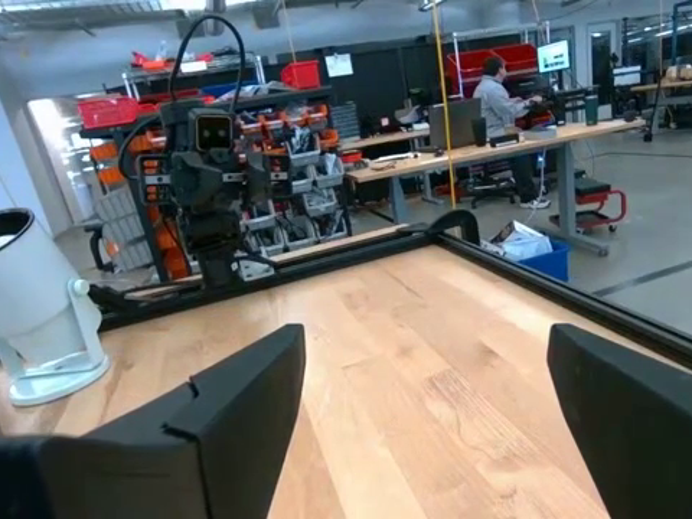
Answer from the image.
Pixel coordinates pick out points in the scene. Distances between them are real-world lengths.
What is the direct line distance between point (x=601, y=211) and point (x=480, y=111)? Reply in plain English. Roughly 141.7cm in a straight line.
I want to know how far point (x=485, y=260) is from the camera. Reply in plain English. Estimated at 66.1cm.
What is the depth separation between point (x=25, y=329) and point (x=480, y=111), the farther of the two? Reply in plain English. Looks like 214.4cm.
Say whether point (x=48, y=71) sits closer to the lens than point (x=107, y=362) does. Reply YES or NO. NO.
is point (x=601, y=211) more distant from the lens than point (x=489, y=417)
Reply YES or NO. YES.
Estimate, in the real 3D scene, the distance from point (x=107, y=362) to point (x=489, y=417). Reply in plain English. About 45.9cm apart.
